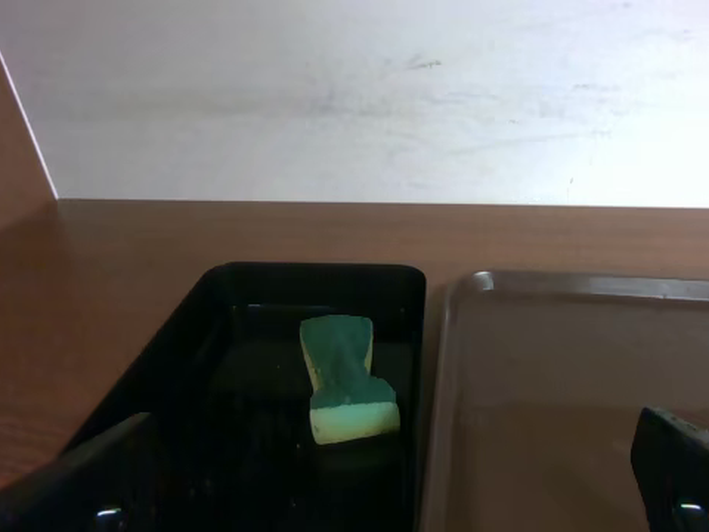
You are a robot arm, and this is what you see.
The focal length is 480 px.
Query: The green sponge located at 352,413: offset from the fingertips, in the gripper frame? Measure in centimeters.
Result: 3.0 cm to the left, 13.3 cm down, 14.9 cm forward
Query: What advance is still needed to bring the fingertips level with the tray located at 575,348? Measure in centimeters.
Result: Roughly 23.5 cm
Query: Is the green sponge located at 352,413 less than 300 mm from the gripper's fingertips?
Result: Yes
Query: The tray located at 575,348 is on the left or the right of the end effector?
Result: Right
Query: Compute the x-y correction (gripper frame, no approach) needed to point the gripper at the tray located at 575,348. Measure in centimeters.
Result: 13.4 cm to the right, 14.7 cm down
